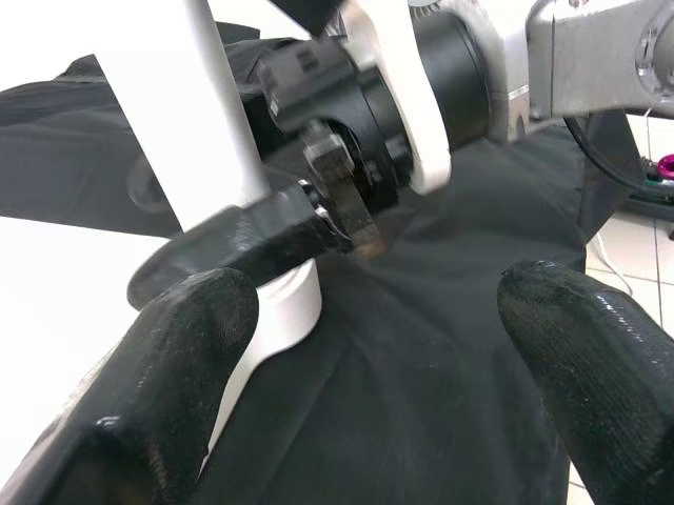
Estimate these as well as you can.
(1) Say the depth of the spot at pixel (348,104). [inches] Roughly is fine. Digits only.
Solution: 4
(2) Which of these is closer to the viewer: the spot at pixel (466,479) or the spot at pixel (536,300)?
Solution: spot at pixel (536,300)
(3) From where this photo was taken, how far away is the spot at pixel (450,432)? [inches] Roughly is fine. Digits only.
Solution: 6
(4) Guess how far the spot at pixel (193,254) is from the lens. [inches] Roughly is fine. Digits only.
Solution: 4
